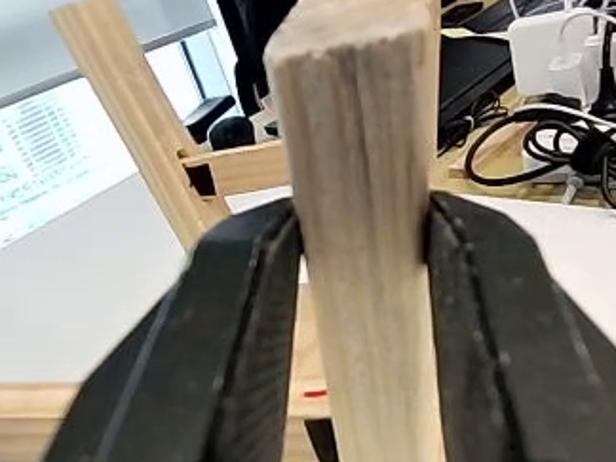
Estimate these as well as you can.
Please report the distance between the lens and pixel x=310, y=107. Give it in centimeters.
8.6
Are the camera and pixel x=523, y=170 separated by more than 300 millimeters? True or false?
true
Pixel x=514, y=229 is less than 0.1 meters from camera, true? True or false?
true
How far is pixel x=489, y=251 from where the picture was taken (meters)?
0.074
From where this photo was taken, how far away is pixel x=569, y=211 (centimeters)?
40.7
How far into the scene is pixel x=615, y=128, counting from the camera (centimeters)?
41.8
